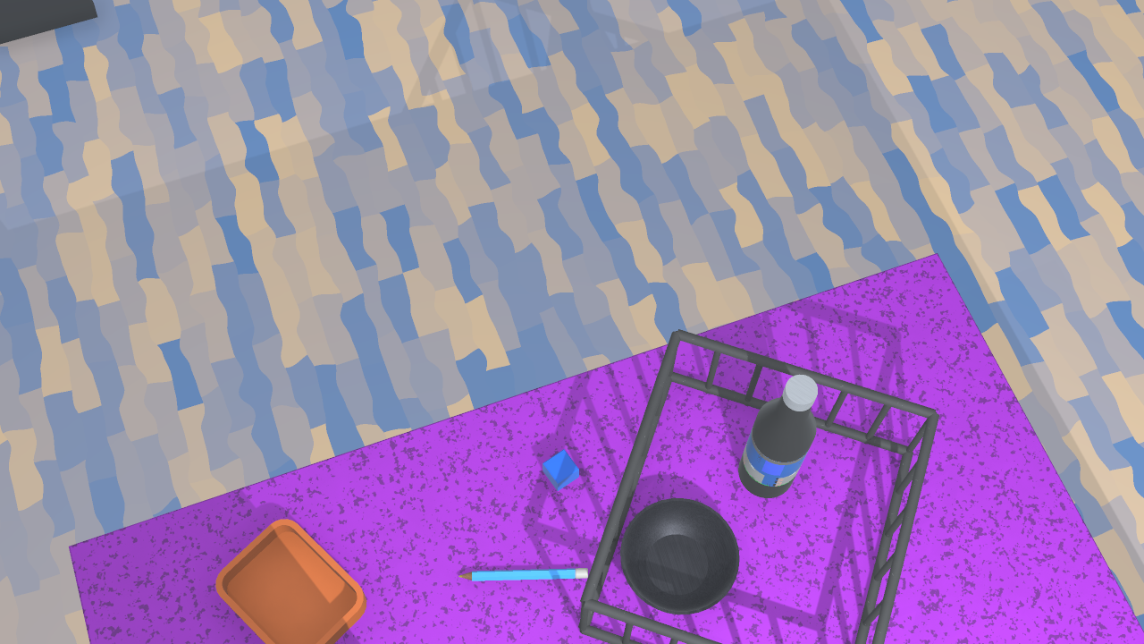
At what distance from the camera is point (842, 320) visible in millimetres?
1545

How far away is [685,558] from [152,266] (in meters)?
1.31

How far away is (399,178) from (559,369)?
1.542 ft

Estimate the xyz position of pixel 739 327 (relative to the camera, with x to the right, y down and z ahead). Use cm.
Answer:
(18.9, 0.7, 153.9)

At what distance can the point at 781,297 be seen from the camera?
2.36 m

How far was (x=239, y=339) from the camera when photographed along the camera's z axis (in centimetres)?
231.1

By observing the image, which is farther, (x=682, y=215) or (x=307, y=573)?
(x=682, y=215)

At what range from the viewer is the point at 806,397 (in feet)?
4.12

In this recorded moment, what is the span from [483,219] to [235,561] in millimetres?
1125

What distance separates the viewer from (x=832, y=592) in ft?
4.63

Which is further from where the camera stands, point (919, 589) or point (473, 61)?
point (473, 61)

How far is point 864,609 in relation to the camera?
1395mm

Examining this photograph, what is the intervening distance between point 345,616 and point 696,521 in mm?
372

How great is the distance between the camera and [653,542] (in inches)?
56.19

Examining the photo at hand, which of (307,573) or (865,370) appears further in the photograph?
(865,370)

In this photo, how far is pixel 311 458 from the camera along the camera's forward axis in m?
2.22

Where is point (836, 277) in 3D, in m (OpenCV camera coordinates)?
(0.461, -0.077, 2.376)
